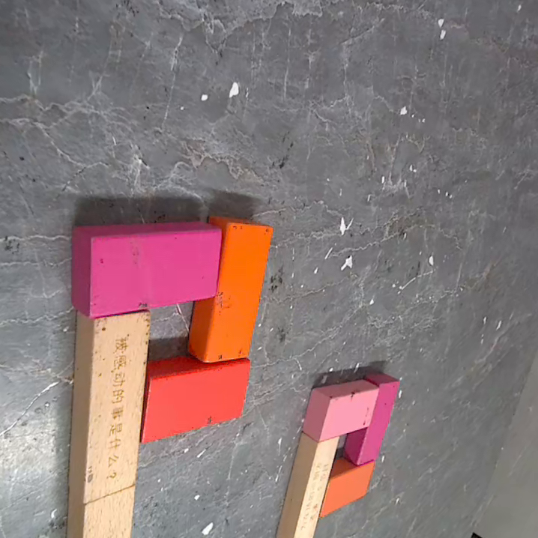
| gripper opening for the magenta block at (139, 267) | 3.0 cm. |
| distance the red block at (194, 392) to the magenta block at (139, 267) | 6.5 cm. |
